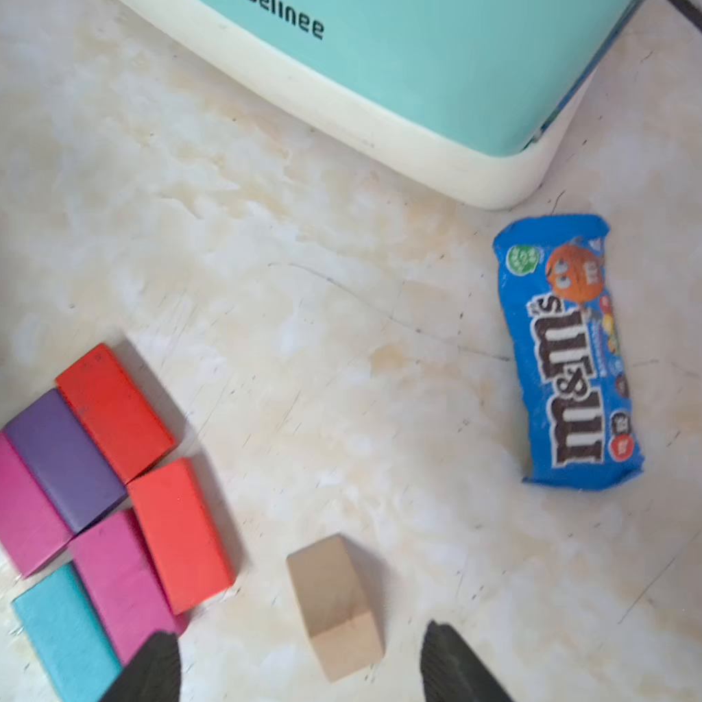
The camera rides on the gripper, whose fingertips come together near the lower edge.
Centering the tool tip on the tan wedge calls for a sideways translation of 16 mm to the right.
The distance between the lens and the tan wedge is 203 mm.
